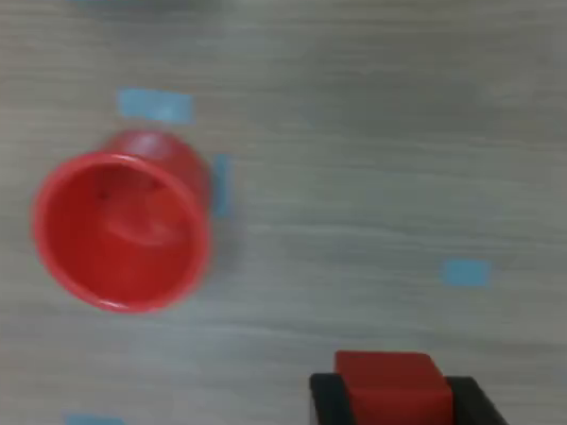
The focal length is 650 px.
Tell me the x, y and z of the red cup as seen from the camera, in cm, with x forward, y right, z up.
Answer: (42.0, -9.2, -1.6)
